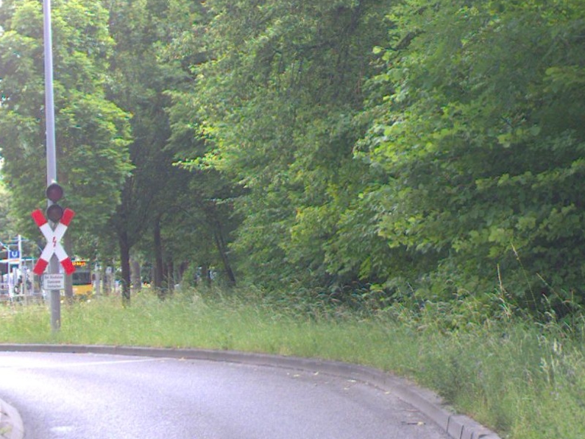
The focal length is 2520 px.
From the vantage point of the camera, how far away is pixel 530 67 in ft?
82.4

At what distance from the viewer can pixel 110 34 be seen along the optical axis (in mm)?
55746

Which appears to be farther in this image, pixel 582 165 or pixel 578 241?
pixel 578 241

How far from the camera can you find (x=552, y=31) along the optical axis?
81.0 feet

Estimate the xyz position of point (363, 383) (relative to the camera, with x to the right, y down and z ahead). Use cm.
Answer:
(76, 172, 2671)

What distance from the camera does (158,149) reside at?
208 ft

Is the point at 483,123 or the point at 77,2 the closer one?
the point at 483,123

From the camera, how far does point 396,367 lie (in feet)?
89.0

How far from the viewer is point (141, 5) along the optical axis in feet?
209

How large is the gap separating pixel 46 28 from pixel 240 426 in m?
34.0

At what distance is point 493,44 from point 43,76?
84.4ft

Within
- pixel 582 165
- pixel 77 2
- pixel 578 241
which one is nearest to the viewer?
pixel 582 165

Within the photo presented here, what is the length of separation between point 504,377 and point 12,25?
3727cm

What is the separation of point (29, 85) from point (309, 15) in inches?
964

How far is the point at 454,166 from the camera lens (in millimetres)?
26530

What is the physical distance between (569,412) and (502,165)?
8184 mm

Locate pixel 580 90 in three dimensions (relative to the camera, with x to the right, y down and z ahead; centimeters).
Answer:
(281, -124, 2452)

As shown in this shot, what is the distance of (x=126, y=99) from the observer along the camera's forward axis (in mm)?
54796

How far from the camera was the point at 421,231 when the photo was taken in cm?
2659

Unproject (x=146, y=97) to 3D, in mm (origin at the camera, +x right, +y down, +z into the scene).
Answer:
(-3660, -3037, 63414)

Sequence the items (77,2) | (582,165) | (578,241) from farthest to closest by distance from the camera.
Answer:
1. (77,2)
2. (578,241)
3. (582,165)

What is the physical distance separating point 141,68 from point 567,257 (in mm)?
38668
